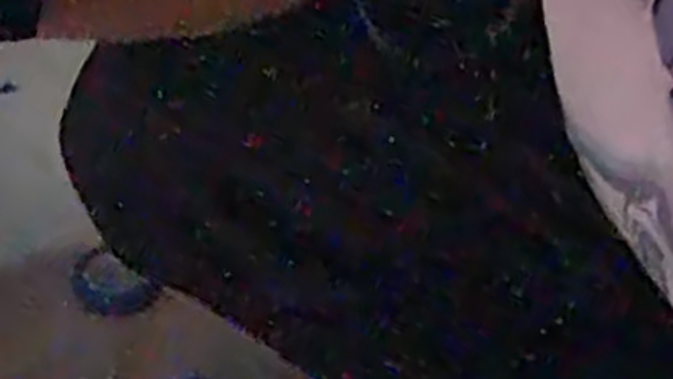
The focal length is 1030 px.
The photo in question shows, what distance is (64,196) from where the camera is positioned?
35.03 inches

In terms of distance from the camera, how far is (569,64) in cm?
29.0

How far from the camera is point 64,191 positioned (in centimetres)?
89.1

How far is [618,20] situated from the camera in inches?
10.32

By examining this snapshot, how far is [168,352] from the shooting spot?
0.733 metres

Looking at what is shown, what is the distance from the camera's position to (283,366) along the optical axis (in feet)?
2.313

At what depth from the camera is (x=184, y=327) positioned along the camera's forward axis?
0.749 metres

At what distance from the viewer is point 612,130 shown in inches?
11.01

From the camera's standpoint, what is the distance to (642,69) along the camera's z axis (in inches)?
10.25
